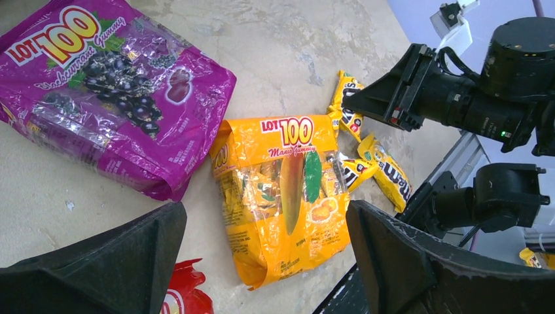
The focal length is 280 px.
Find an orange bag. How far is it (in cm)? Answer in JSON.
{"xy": [281, 190], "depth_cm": 26.8}
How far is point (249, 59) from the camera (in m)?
0.372
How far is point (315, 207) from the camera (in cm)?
29.9
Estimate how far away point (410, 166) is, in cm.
50.2
